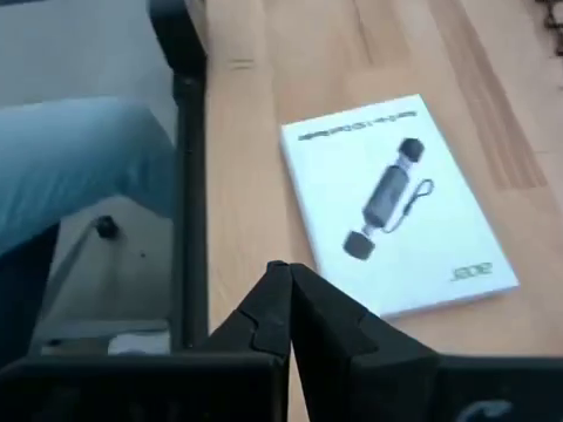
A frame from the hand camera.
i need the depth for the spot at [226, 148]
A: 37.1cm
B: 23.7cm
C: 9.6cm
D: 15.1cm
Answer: B
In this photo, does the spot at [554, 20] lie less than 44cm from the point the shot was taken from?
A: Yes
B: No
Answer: A
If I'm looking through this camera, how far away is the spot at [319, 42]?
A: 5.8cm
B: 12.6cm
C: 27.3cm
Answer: C
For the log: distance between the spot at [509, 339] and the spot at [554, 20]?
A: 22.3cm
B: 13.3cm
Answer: A
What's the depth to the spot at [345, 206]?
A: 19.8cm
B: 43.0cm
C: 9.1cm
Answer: A
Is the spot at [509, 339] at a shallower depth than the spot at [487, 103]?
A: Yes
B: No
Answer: A
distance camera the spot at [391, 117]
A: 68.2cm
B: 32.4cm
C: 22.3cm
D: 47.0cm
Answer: C
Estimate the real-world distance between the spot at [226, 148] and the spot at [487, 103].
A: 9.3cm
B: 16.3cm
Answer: B
